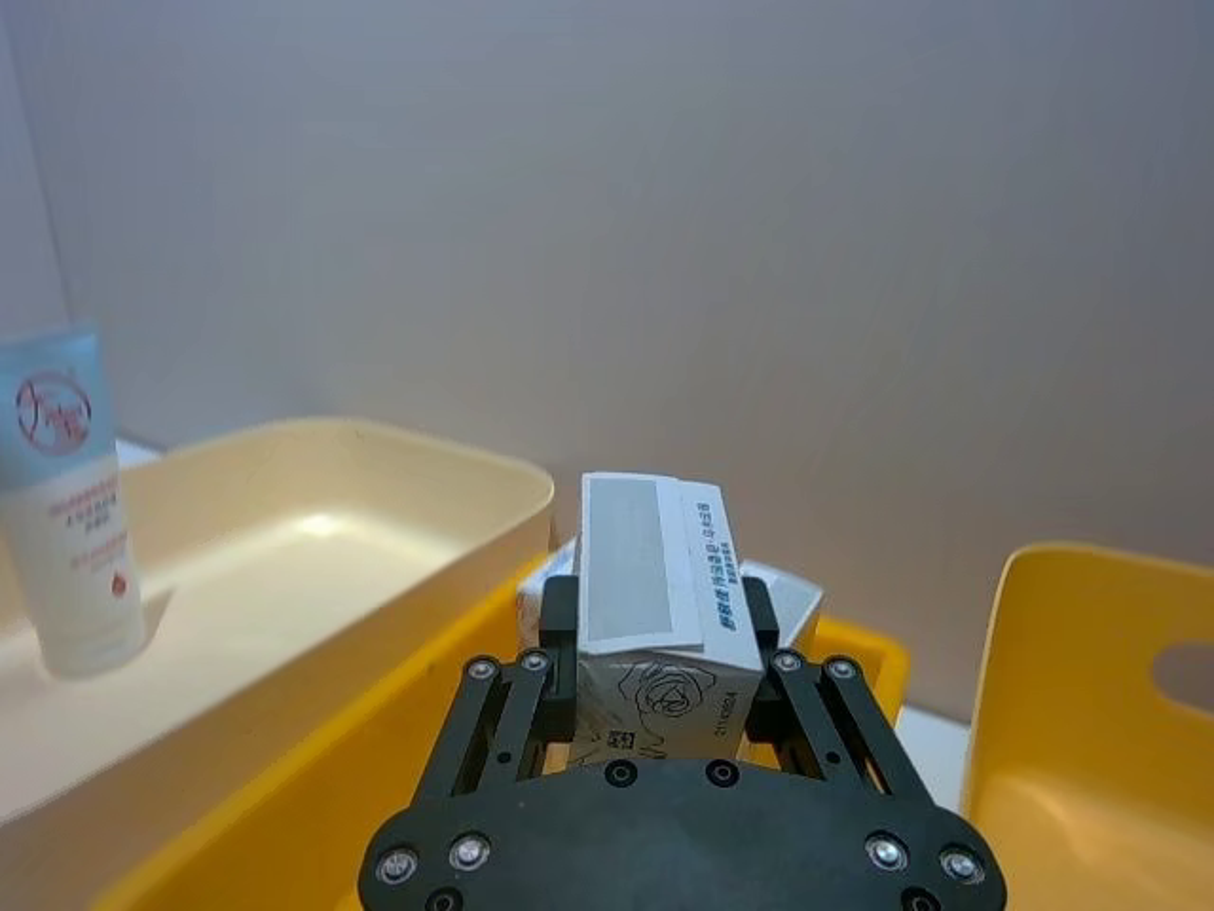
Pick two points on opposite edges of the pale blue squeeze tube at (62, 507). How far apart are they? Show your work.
Real span ≈ 17.4 cm
Edges: (36, 339), (88, 674)
Span in the image = √((88 - 36)² + (674 - 339)²) = 339 px
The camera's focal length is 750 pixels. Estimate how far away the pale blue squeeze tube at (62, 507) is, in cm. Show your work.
Distance from the camera = focal length × real span / span in the image = 750 × 17.4 / 339 = 38.5 cm
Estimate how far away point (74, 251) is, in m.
0.693
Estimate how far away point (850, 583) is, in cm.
38.5
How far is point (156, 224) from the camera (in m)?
0.612
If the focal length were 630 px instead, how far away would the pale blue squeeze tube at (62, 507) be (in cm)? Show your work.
Distance from the camera = focal length × real span / span in the image = 630 × 17.4 / 339 = 32.3 cm
